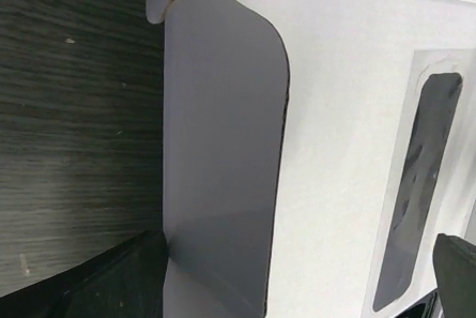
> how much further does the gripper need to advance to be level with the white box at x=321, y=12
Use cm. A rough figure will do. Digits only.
7
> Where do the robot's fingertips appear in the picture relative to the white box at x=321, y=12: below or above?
below
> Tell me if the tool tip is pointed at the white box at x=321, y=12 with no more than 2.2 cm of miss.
no
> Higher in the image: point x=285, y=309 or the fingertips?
the fingertips
